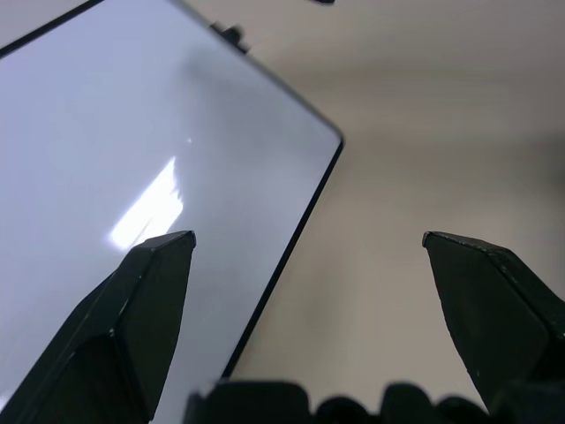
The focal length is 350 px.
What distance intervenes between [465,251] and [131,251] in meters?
0.08

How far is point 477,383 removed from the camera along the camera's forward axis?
0.08 metres

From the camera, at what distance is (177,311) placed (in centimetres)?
8.6

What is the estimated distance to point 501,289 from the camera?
0.228 feet

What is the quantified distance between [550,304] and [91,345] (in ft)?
0.27

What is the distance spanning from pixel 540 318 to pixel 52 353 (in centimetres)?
8.4

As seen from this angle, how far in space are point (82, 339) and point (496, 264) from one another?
0.261 feet

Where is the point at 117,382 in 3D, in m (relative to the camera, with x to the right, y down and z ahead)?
(-0.030, 0.031, 0.063)

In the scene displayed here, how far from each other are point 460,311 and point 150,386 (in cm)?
7.2

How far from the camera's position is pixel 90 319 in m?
0.06

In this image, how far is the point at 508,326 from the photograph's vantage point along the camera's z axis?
6.8 cm

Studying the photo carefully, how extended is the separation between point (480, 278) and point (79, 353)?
8.0 cm

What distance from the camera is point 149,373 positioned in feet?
0.22

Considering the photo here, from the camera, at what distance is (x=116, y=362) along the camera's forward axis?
0.06m

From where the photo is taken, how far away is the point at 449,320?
0.09 meters

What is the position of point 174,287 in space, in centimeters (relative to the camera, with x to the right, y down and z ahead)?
(-2.6, 1.8, 8.4)

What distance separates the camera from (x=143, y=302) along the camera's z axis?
66 millimetres

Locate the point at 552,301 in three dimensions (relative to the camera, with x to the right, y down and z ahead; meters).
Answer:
(0.050, 0.016, 0.063)
